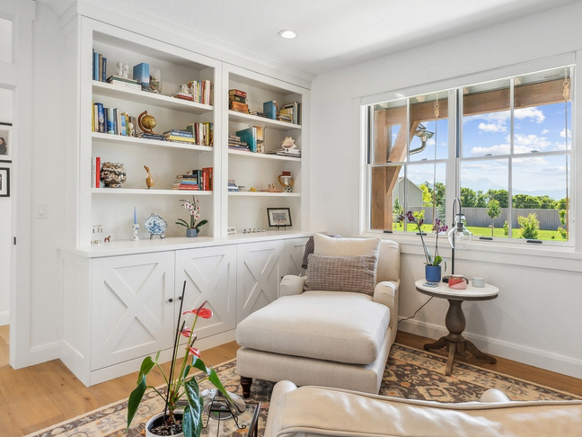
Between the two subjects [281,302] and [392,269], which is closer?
[281,302]

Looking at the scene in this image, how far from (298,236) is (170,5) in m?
2.24

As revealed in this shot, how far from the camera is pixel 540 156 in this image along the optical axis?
2925mm

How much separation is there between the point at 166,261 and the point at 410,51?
8.99ft

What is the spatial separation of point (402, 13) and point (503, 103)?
109cm

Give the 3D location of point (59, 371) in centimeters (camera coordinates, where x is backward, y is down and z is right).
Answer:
(-280, 105, -159)

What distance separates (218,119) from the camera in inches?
136

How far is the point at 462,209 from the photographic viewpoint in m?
3.33

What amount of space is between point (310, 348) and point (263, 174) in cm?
243

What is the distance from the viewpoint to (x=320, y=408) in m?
0.60

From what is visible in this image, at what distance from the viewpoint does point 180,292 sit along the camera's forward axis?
2.99 meters

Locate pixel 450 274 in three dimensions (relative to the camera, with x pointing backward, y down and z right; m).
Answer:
(-3.27, 0.45, 1.31)

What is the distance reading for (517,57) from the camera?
9.52 feet

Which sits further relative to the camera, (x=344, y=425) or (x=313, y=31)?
(x=313, y=31)

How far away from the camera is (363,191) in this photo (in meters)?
3.93

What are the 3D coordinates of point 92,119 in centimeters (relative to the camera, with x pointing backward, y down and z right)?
(-281, -71, -140)

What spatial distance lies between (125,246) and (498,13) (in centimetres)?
315

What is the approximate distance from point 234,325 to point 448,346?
5.65 feet

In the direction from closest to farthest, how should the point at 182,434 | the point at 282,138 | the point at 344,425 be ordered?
1. the point at 344,425
2. the point at 182,434
3. the point at 282,138

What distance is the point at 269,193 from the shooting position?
13.1 feet

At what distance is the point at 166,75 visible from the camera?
3442 mm

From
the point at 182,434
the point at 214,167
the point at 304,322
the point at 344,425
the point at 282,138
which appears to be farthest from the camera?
the point at 282,138

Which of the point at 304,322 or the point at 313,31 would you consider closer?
the point at 304,322
